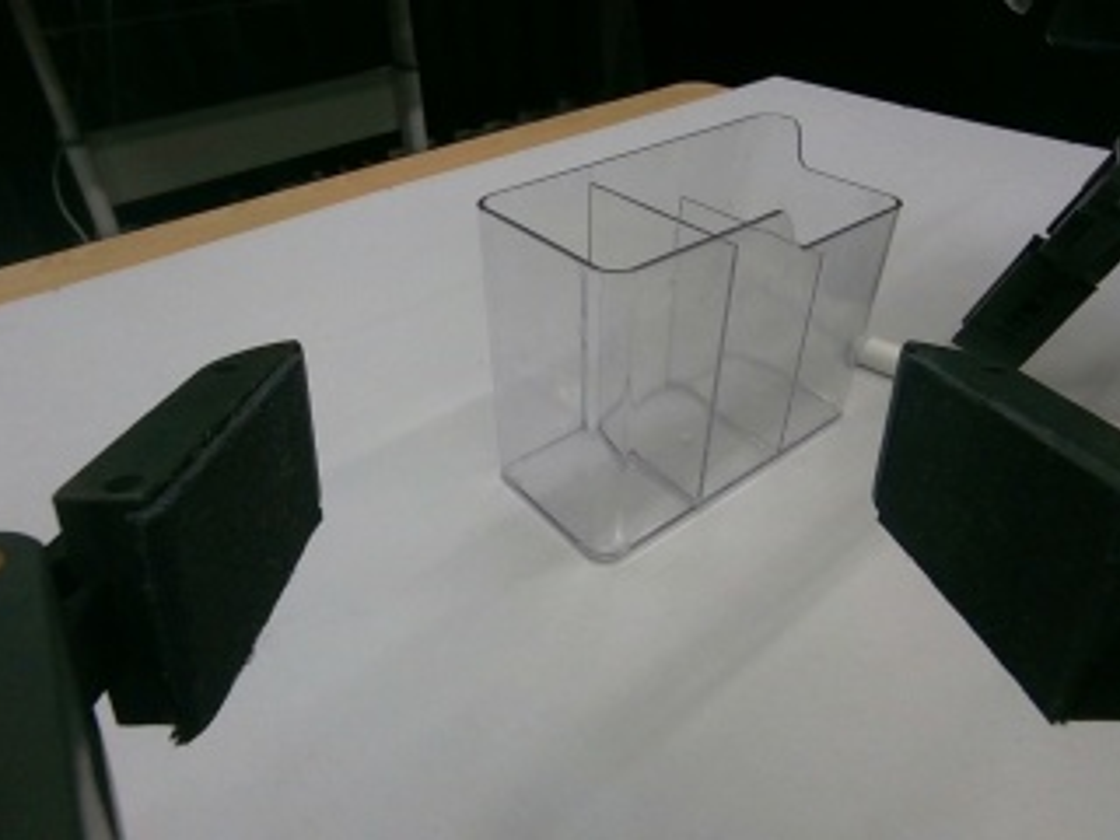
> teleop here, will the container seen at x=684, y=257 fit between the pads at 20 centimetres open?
Yes.
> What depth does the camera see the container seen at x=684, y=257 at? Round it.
19 centimetres.
